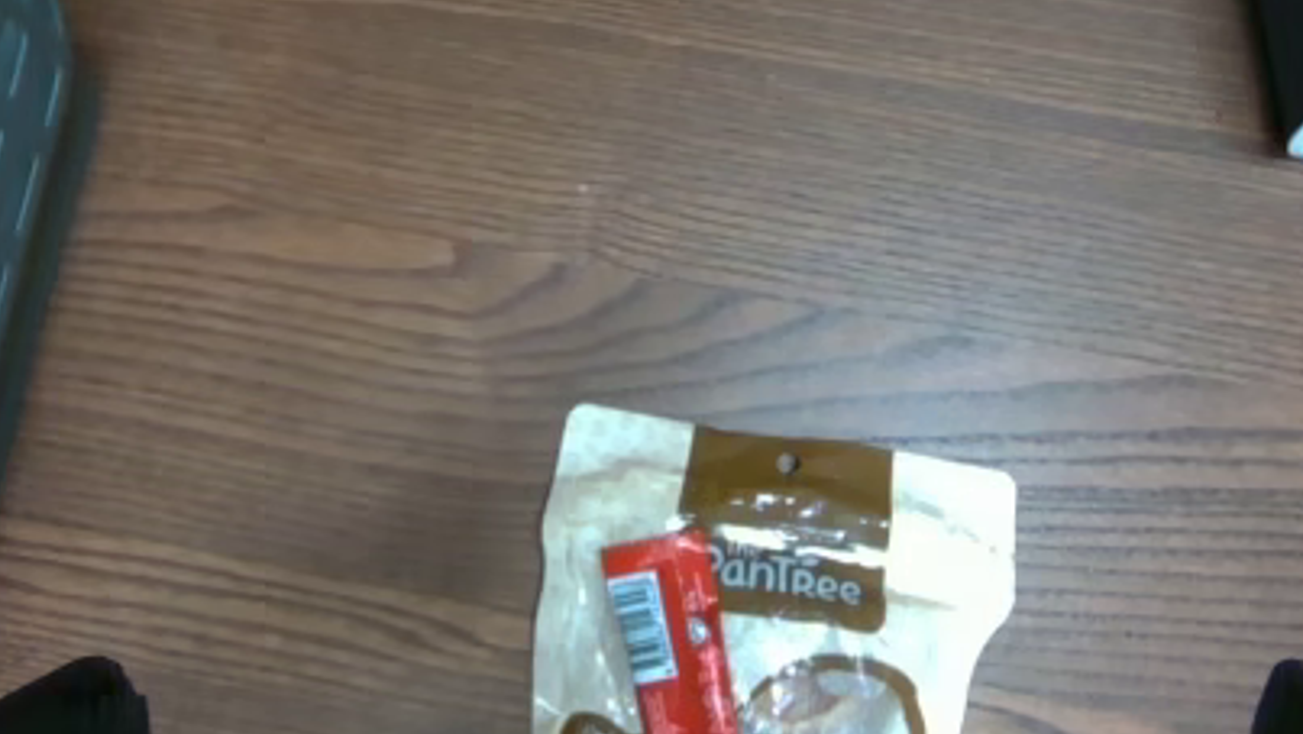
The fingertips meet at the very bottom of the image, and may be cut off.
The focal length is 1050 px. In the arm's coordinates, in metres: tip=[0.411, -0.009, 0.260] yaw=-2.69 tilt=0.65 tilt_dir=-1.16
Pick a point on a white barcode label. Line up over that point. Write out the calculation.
White barcode label: at (632, 590)
Spot straight below the gripper: (655, 607)
Gap right in the picture ≈ -0.008 m
Gap up in the picture ≈ 0.005 m
Picture right, in the arm's axes = (cos(yaw), sin(yaw)) = (cos(-2.69), sin(-2.69)) = (-0.900, -0.436)
Picture up, in the arm's axes = (-sin(yaw), cos(yaw)) = (0.436, -0.900)
Move = gap right × picture right + gap up × picture up = -0.008 × (-0.900, -0.436) + 0.005 × (0.436, -0.900) = (0.009, -0.001) m
New position = tip + move = (0.411, -0.009) + (0.009, -0.001) = (0.420, -0.010) m
Distance to move = √(0.009² + (-0.001)²) = 0.009 m
Lined up before moving (within 0.02 m)? 0.009 < 0.02, so yes
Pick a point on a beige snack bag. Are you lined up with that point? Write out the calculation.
Beige snack bag: at (861, 535)
Spot straight below the gripper: (655, 607)
Gap right in the picture ≈ 0.068 m
Gap up in the picture ≈ 0.023 m
Picture right, in the arm's axes = (cos(yaw), sin(yaw)) = (cos(-2.69), sin(-2.69)) = (-0.900, -0.436)
Picture up, in the arm's axes = (-sin(yaw), cos(yaw)) = (0.436, -0.900)
Move = gap right × picture right + gap up × picture up = 0.068 × (-0.900, -0.436) + 0.023 × (0.436, -0.900) = (-0.051, -0.050) m
New position = tip + move = (0.411, -0.009) + (-0.051, -0.050) = (0.360, -0.059) m
Distance to move = √((-0.051)² + (-0.050)²) = 0.071 m
Lined up (within 0.02 m)? 0.071 ≥ 0.02, so no
